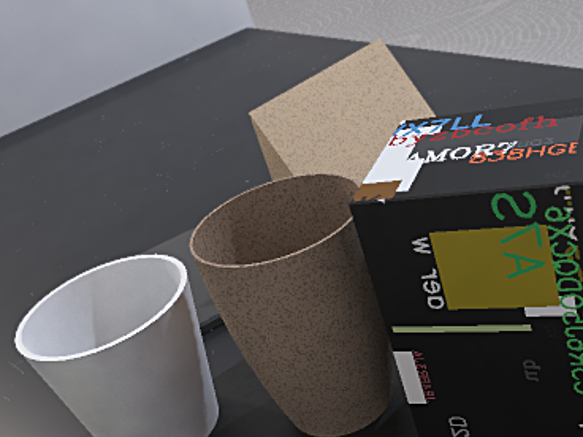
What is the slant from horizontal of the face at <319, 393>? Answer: around 80 deg
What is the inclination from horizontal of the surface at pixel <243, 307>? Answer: around 87 deg
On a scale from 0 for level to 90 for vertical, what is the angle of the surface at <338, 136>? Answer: around 58 deg
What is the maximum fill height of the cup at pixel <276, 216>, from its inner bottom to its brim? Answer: around 10.6 cm
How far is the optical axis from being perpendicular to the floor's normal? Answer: around 25 deg
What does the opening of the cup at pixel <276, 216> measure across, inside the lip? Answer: around 8.0 cm
